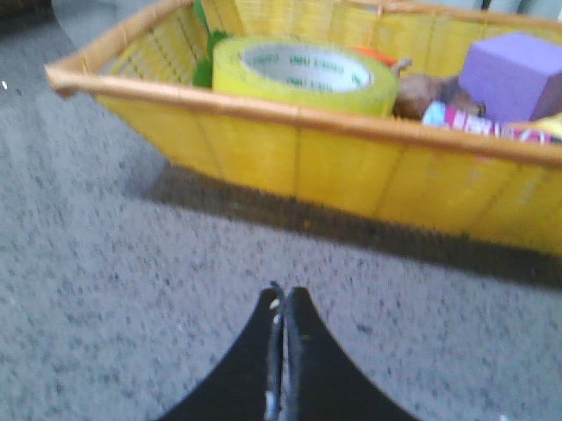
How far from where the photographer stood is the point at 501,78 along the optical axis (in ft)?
1.00

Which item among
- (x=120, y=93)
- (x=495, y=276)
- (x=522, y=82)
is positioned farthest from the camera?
(x=522, y=82)

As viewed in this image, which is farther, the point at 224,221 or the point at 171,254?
the point at 224,221

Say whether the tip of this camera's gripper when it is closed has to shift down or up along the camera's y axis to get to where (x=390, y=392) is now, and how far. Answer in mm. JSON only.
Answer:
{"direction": "down", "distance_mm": 37}

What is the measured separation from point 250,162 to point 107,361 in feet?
0.35

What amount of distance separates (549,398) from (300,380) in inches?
5.41

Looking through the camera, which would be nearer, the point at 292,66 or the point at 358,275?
the point at 358,275

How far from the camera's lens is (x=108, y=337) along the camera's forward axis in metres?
0.16

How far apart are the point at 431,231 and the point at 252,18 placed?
0.922 feet

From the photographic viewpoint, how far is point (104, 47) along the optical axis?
0.754 ft

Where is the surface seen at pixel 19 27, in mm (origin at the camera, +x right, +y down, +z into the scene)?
(-263, -173, 430)

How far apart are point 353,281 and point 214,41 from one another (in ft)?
0.65

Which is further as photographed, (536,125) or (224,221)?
(536,125)

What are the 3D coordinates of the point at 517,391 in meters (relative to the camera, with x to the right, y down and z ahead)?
(0.087, 0.071, 0.162)

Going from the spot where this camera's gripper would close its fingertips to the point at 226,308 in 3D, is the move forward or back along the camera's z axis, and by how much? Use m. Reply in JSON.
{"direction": "forward", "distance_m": 0.060}

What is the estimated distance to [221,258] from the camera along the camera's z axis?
0.659 feet

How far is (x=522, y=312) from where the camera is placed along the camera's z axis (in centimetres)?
19.4

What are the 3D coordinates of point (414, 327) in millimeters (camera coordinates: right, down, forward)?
(54, 53, 180)

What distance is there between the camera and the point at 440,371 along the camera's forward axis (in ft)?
0.54

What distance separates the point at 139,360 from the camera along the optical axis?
15.5 cm

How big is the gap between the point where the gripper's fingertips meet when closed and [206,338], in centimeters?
6.0

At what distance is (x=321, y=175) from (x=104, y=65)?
12.4cm

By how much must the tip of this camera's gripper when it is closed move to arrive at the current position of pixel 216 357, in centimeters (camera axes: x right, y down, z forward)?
(-2.6, 2.6, 4.2)

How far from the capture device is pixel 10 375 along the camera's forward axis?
144 mm

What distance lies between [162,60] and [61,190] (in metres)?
0.10

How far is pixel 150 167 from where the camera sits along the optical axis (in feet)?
0.84

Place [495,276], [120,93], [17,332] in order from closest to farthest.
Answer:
[17,332] → [120,93] → [495,276]
